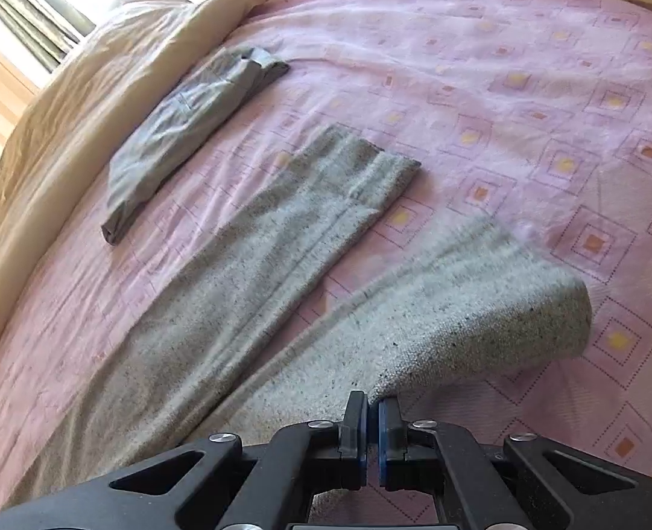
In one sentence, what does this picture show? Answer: It shows a black gripper at a grey garment that is spread out on a bed with a pink patterned sheet.
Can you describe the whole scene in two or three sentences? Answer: A black two-fingered gripper is at the bottom of the view, over a bed with a pink patterned sheet, and it appears to be holding part of a grey speckled garment. A smaller folded grey cloth lies further up the bed. Cream bedding is bunched along the left side, with a bit of curtain in the top left corner.
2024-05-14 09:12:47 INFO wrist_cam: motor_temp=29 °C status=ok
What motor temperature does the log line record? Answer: 29 °C
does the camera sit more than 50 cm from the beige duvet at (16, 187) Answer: Yes.
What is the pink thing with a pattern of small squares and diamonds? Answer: It is a sheet covering the bed.
